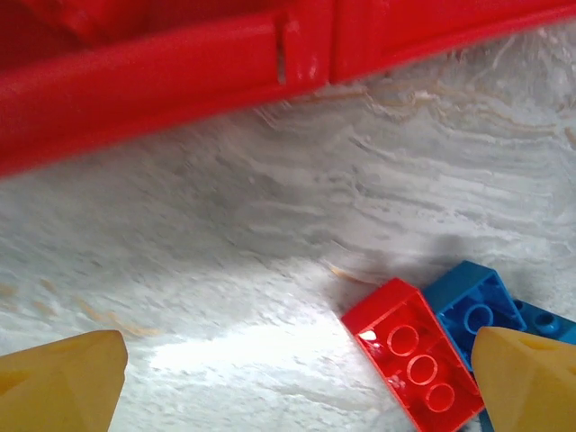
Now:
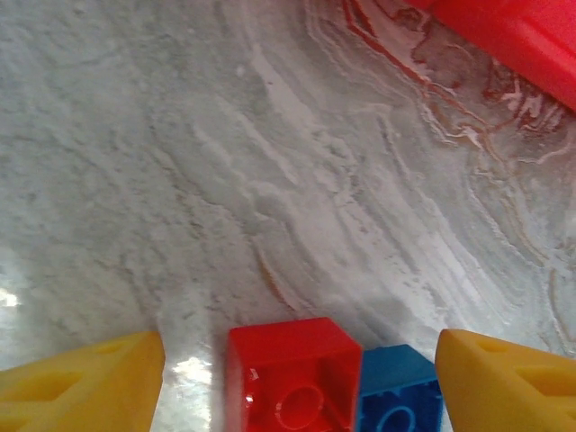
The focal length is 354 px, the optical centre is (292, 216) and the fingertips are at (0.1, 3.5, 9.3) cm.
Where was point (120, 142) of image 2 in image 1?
[221, 260]
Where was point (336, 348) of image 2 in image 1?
[404, 298]
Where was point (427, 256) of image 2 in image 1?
[445, 194]
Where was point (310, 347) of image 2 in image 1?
[389, 305]
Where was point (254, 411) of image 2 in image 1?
[378, 356]
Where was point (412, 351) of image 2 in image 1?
[468, 263]
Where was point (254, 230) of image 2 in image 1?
[318, 256]
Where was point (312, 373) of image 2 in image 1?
[399, 318]
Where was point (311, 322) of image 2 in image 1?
[386, 286]
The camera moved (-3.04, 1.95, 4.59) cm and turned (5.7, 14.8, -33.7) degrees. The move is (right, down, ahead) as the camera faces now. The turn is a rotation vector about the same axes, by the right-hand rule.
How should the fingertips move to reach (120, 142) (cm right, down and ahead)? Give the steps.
In image 1: (221, 260)
Lens distortion: small
With the camera's turn undone = (221, 260) rotated by (-5.7, -14.8, 33.7) degrees = (97, 220)
Parallax in y = 220 - 142 = 78 px
Pixels from centre = 220 - 216 = 4 px
Depth = (focal length * move down - pixels from centre * move ahead) / parallax = (354 * 1.95 - 4 * 4.59) / 78 = (690.3 - 18.36) / 78 = 671.94 / 78 = 8.6 cm
Right of the camera = (x - centre x) * depth / focal length = (120 - 292) * 8.6 / 354 = -4.2 cm
Down from the camera = (y - centre y) * depth / focal length = (142 - 216) * 8.6 / 354 = -1.8 cm
From the fingertips = (right, down, depth) - fingertips = (-4.2, -1.8, 8.6) - (0.1, 3.5, 9.3) = (-4.3, -5.3, -0.7) cm
Would closing now pinch that exact spot? no
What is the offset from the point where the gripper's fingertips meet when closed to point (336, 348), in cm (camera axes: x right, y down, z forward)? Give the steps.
In image 1: (404, 298)
Lens distortion: small
With the camera's turn undone = (404, 298) rotated by (-5.7, -14.8, 33.7) degrees = (242, 355)
Parallax in x = 242 - 336 = -94 px
Pixels from centre = 242 - 292 = -50 px
Depth = (focal length * move right - pixels from centre * move ahead) / parallax = (354 * (-3.04) - (-50) * 4.59) / (-94) = (-1076.16 - (-229.5)) / (-94) = -846.66 / (-94) = 9.0 cm
Right of the camera = (x - centre x) * depth / focal length = (336 - 292) * 9.0 / 354 = 1.1 cm
Down from the camera = (y - centre y) * depth / focal length = (348 - 216) * 9.0 / 354 = 3.4 cm
From the fingertips = (right, down, depth) - fingertips = (1.1, 3.4, 9.0) - (0.1, 3.5, 9.3) = (1.0, -0.1, -0.3) cm
Would closing now pinch that exact spot? yes
